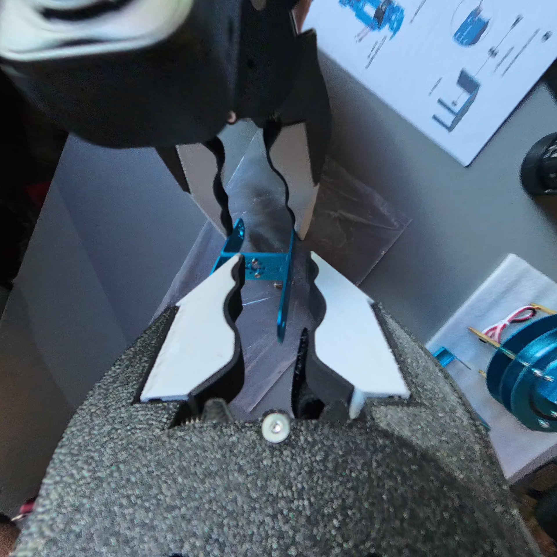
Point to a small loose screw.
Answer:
[278,285]

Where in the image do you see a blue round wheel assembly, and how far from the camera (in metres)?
(524, 376), 0.211 metres

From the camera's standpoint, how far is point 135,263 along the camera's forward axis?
0.26 m

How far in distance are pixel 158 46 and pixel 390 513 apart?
0.294 ft

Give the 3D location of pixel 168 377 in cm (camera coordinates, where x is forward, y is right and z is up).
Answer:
(6.6, -3.1, -2.8)

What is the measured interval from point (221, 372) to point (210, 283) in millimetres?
47

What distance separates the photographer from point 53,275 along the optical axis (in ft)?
0.85

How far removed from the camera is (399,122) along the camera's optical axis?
0.21m

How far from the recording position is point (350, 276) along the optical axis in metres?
0.26

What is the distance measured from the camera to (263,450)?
0.05 m

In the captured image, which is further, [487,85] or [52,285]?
[52,285]

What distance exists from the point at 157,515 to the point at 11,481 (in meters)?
0.59

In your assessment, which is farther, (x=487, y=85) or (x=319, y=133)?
(x=487, y=85)

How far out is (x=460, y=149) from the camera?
22.1 cm

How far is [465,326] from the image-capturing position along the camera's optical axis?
0.28 m

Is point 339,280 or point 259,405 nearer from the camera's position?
point 339,280

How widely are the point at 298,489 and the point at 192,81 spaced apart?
0.08 m

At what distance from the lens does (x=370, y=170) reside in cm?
22.7

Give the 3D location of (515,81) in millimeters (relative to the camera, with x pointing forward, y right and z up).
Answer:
(203, 206, 171)
